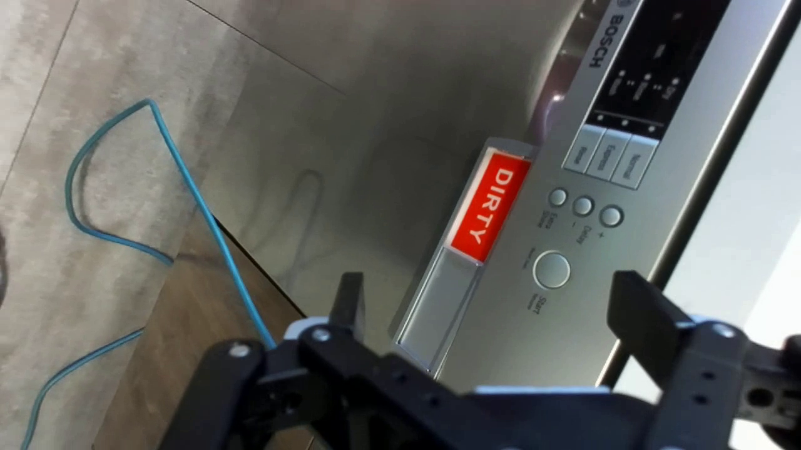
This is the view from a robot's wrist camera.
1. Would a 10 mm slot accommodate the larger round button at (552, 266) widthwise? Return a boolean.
false
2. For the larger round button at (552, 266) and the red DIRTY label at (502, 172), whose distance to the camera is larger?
the red DIRTY label
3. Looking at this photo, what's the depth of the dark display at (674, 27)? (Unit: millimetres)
about 266 mm
